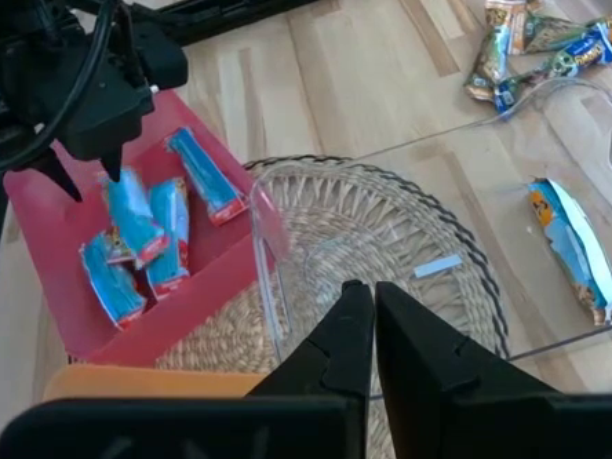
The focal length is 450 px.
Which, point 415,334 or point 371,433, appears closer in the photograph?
point 415,334

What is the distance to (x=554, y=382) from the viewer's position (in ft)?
0.995

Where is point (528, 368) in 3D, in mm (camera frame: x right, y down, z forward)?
(160, 100, 312)

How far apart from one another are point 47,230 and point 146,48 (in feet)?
0.709

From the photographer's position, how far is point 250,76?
1.796ft

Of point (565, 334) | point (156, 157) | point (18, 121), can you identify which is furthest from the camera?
point (156, 157)

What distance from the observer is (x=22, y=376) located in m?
0.423

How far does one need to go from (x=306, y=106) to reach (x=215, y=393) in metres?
0.322

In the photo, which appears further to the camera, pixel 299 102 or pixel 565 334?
pixel 299 102

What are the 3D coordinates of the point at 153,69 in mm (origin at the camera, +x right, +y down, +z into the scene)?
(-112, -118, 338)

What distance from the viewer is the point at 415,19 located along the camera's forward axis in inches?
20.56

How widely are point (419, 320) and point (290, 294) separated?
12.18 inches

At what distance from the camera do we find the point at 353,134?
46.0 cm

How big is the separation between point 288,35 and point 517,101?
0.975 feet

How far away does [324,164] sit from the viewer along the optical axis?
17.50 inches

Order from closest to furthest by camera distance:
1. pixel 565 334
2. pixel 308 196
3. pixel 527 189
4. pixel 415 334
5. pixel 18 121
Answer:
pixel 415 334 → pixel 18 121 → pixel 565 334 → pixel 527 189 → pixel 308 196

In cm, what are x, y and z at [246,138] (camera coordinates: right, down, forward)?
(-6.5, -10.0, 49.7)

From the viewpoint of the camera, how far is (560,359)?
0.309 meters

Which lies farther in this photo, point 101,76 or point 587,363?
point 587,363

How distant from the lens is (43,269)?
0.386 m

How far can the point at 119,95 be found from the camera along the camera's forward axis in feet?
0.895

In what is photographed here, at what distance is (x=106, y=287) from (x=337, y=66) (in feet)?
1.106

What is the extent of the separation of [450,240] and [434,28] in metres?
0.278
